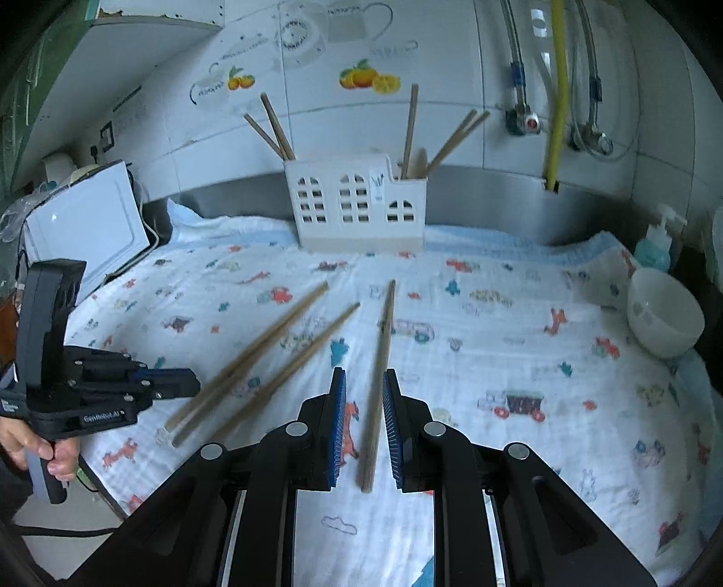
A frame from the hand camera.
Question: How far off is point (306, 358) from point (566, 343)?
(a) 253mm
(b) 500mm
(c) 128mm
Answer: (a)

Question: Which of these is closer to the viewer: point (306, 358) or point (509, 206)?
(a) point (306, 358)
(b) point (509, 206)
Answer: (a)

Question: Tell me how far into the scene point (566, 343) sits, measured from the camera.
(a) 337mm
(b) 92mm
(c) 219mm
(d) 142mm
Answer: (c)

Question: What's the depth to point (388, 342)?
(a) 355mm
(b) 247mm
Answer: (b)

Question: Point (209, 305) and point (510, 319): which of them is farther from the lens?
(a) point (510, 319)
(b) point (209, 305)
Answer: (b)

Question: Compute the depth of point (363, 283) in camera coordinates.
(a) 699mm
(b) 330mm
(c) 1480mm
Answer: (b)

